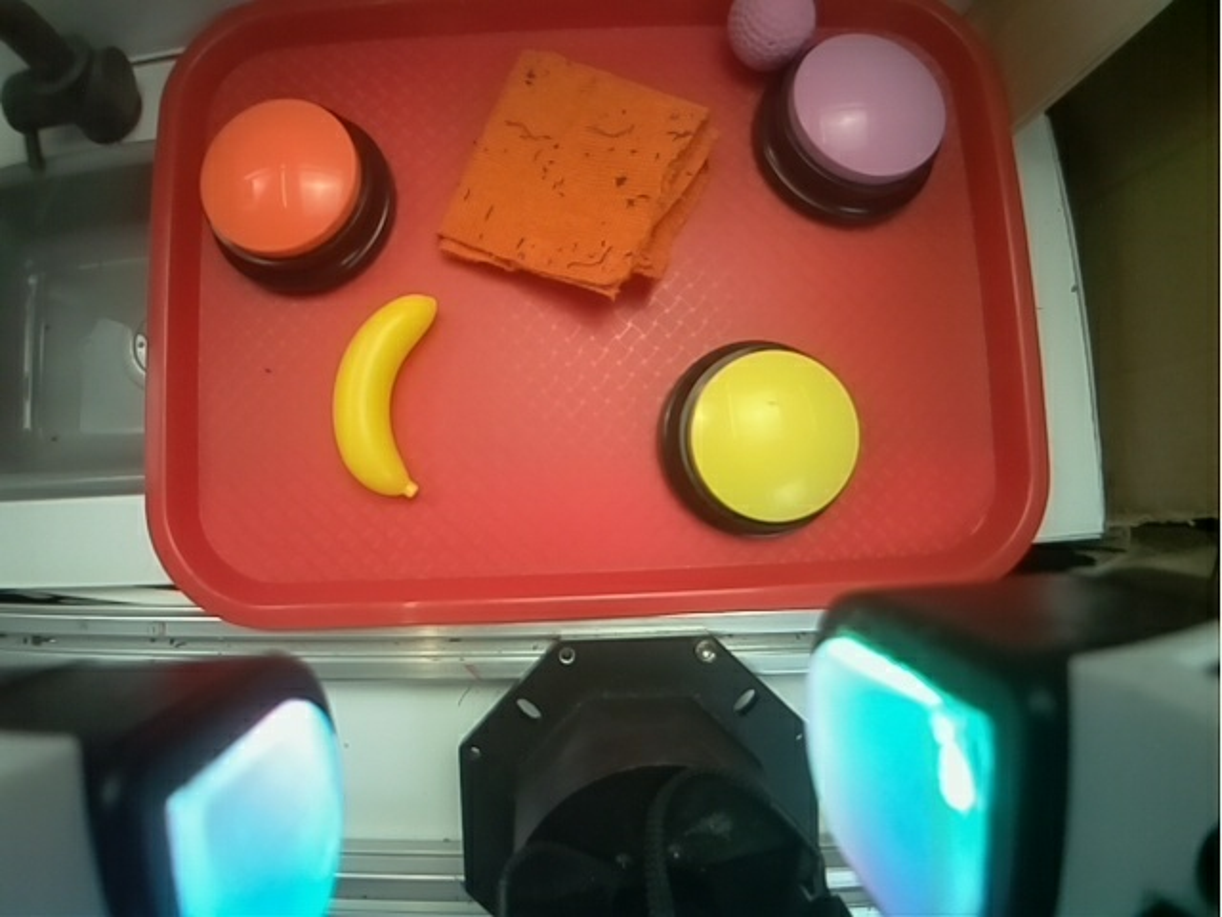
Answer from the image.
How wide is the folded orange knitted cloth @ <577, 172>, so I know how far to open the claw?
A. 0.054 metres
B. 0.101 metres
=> B
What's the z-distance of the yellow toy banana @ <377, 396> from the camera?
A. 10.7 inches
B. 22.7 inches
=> A
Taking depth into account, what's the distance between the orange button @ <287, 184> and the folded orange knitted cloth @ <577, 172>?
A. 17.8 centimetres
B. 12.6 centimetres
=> B
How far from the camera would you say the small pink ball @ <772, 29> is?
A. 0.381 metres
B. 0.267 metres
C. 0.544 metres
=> B
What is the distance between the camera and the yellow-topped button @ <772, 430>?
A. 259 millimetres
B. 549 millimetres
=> A
